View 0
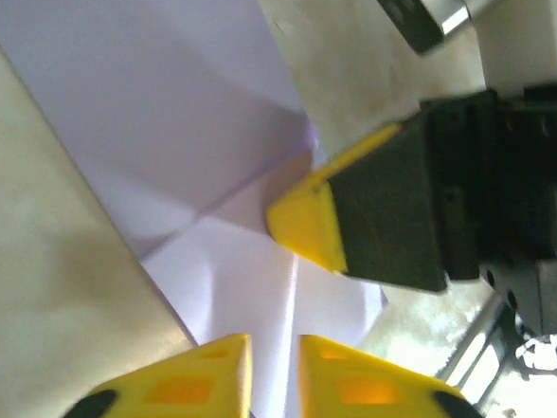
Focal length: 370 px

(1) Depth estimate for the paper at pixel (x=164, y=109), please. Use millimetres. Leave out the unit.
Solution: 133
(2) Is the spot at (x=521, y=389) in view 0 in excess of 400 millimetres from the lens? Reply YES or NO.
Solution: NO.
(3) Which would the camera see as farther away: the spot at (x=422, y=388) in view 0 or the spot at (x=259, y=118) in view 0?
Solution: spot at (x=259, y=118) in view 0
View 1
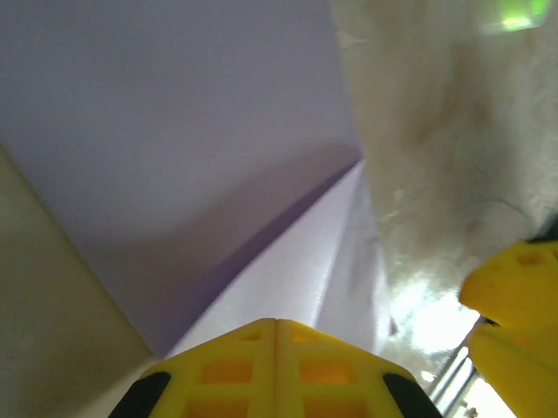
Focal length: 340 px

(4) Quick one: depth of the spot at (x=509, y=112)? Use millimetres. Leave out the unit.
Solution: 216
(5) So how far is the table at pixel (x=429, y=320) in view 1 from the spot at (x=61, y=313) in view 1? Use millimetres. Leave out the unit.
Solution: 195
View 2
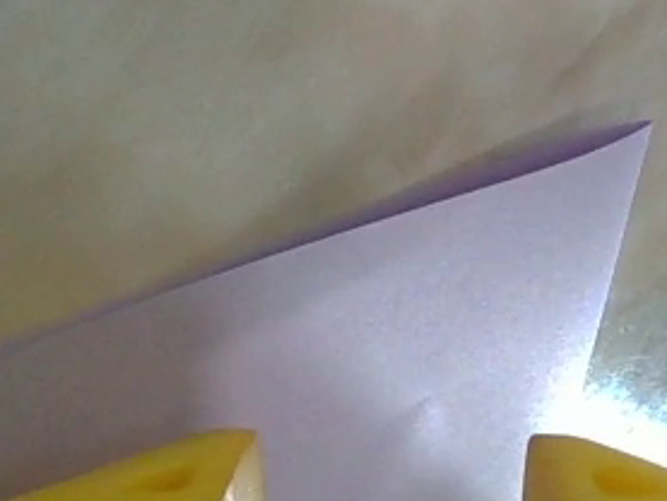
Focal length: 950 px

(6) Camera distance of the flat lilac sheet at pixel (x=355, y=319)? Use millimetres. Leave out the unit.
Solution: 112
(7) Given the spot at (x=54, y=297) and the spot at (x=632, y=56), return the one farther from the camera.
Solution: spot at (x=632, y=56)
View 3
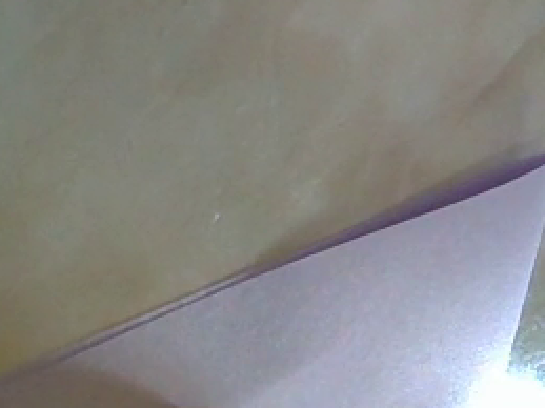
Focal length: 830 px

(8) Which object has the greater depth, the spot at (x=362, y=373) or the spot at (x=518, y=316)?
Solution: spot at (x=518, y=316)
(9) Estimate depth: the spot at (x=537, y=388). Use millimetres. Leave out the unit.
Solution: 174
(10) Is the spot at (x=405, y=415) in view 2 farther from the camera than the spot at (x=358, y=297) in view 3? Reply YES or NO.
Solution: YES.
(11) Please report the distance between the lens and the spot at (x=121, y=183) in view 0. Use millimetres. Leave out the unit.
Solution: 124
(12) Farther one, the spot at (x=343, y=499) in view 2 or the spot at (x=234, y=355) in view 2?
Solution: spot at (x=343, y=499) in view 2
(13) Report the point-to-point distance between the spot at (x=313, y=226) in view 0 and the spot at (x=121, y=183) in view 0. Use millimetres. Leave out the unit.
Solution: 67
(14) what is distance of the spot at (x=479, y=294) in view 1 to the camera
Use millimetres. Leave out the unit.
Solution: 150
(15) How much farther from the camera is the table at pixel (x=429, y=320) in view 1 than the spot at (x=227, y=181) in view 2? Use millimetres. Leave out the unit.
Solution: 116
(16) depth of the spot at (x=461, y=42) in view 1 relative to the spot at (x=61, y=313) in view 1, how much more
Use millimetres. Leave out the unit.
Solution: 85
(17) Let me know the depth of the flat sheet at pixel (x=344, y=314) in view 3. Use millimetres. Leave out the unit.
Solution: 107
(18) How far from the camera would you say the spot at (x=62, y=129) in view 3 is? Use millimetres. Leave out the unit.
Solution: 66
